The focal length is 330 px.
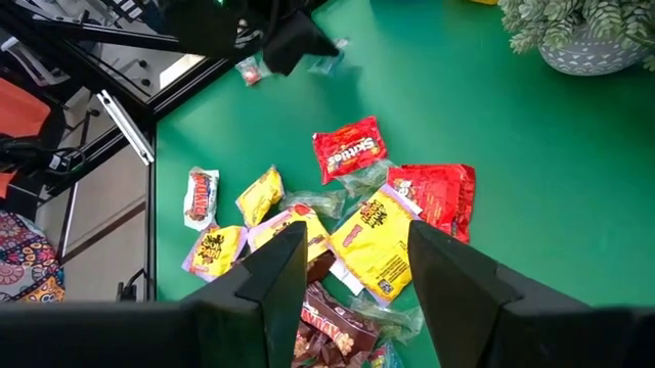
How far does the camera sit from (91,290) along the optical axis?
176.2 centimetres

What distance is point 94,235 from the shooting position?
6.586ft

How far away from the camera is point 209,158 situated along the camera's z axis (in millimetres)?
518

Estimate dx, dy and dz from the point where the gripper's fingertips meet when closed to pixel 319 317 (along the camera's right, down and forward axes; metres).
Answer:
(-0.018, 0.094, 0.177)

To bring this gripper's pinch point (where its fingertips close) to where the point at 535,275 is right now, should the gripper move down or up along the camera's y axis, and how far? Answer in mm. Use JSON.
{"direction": "down", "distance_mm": 50}

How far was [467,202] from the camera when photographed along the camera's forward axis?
0.988 feet

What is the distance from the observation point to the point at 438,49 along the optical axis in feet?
1.378

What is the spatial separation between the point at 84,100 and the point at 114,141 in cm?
314.1

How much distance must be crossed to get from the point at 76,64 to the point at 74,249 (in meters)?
1.974

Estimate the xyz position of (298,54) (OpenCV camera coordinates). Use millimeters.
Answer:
(-32, -140, 352)

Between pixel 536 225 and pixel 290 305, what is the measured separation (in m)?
0.266

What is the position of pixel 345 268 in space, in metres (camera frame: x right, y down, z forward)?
(0.016, 0.078, 0.319)

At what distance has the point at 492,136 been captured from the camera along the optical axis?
0.329 meters

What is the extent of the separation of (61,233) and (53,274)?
1.143 feet

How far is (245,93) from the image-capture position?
0.566 metres

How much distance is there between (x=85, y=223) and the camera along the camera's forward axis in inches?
83.43

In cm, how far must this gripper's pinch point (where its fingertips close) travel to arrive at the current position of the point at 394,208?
19.8

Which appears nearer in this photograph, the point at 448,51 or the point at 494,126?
the point at 494,126

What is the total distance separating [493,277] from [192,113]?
0.630 meters

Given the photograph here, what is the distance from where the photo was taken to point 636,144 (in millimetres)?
271

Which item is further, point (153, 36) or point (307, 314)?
point (153, 36)

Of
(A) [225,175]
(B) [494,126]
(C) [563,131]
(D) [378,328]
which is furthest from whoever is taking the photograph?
(A) [225,175]

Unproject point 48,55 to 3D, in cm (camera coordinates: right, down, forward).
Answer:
(-43.5, -20.4, 51.2)

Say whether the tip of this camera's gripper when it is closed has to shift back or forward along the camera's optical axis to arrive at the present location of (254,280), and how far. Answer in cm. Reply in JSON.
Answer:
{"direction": "back", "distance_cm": 4.2}

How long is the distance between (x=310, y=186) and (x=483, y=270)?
335 millimetres

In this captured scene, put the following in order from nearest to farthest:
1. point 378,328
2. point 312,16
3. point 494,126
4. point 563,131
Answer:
1. point 378,328
2. point 563,131
3. point 494,126
4. point 312,16

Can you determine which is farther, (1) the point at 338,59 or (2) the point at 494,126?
(1) the point at 338,59
